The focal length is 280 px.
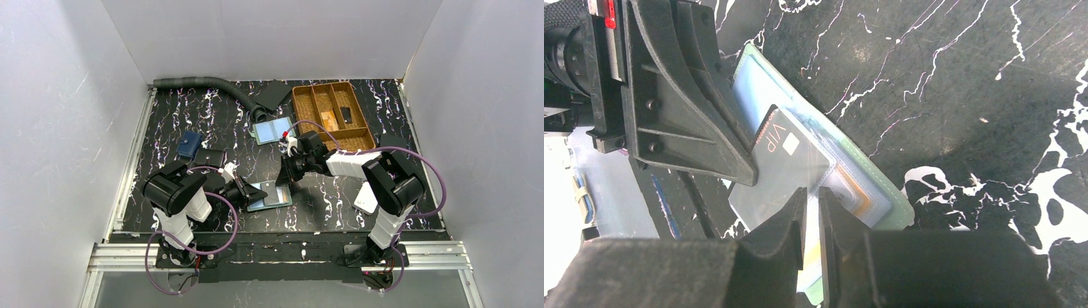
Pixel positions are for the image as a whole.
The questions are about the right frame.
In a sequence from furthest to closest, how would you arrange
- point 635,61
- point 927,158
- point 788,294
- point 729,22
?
point 729,22 > point 635,61 > point 927,158 > point 788,294

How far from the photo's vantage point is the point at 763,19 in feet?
0.636

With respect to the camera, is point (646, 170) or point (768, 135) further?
point (646, 170)

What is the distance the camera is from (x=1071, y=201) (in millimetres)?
101

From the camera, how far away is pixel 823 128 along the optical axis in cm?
16.7

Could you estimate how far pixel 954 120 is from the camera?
0.405ft

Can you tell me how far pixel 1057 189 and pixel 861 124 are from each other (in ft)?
0.289

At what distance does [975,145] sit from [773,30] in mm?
146

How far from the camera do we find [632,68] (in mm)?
155

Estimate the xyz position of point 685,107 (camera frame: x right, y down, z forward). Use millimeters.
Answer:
(-80, -30, 170)

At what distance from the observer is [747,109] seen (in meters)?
0.200

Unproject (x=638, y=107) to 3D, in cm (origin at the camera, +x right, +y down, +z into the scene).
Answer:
(-10.7, -2.9, 16.5)

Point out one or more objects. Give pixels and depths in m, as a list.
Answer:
- dark grey credit card (785,145): 0.166 m

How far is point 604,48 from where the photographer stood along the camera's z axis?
158 millimetres

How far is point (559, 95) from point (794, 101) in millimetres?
211

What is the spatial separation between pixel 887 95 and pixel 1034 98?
0.198 feet

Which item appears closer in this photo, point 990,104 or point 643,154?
point 990,104

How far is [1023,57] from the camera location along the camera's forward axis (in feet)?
0.343
